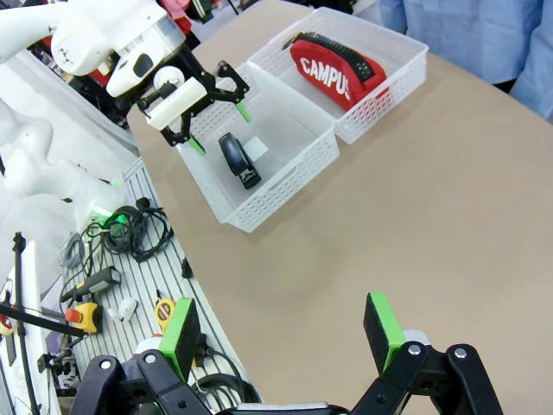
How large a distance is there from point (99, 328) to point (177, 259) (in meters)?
0.34

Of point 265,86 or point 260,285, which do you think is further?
point 265,86

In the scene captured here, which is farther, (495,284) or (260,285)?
(260,285)

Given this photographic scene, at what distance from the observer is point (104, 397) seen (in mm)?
73

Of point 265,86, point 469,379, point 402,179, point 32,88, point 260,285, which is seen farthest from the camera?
point 32,88

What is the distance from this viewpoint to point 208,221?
549 mm

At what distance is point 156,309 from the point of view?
2.097 feet

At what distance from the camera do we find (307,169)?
461 mm

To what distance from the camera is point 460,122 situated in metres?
0.42

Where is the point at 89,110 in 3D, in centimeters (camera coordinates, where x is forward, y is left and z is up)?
(186.4, 131.9, 72.8)

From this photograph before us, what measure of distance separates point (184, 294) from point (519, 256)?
2.113ft

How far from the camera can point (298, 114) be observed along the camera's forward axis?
52.6 cm

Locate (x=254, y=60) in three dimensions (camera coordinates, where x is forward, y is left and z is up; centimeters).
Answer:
(59.3, 4.5, 31.2)

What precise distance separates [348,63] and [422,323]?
0.38 m

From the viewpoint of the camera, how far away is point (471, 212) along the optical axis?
1.187 ft

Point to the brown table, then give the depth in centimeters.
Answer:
[449,216], 37.3 centimeters

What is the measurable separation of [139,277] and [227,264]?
0.40 metres

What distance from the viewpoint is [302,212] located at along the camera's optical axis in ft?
1.56
